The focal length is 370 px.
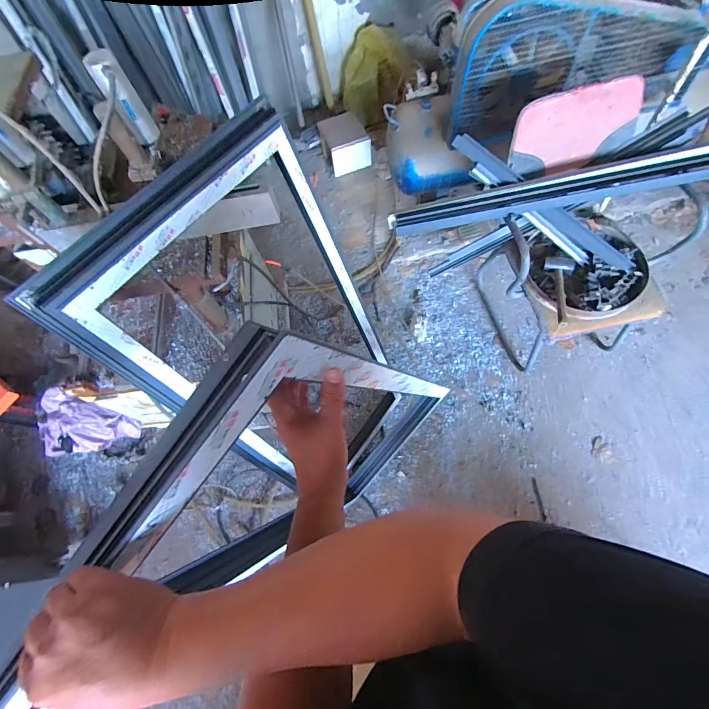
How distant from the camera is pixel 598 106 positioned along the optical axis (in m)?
1.184

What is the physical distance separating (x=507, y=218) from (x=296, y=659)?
1.280m

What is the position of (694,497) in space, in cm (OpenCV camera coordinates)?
(129.5, 54.6, 143.0)

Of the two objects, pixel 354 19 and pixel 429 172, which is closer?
pixel 429 172

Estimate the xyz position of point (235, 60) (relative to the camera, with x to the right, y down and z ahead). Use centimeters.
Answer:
(-64.8, -159.6, 203.7)

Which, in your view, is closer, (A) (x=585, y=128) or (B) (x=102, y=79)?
(B) (x=102, y=79)

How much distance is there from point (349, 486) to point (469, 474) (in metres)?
0.490

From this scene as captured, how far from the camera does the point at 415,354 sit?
1.747 meters

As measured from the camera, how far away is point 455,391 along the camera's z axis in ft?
5.454

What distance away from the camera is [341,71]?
7.772 ft

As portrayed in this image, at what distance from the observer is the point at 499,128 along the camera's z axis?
5.133ft

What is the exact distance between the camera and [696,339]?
1.724 m

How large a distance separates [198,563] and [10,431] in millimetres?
1447

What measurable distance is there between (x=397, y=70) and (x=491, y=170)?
145.8cm

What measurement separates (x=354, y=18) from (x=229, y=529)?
2.845 m

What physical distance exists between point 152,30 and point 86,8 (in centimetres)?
28.7

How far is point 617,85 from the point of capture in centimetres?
115.5

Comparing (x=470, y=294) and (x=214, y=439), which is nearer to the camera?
(x=214, y=439)

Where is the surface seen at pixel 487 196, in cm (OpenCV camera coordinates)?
(44.8, -53.5, 126.8)

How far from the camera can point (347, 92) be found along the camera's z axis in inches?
95.55

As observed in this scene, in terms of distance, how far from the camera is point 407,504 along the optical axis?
1483 mm

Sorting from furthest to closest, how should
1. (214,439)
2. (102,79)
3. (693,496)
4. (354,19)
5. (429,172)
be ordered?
(354,19) > (429,172) > (693,496) > (102,79) > (214,439)

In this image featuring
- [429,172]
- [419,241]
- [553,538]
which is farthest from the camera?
[419,241]
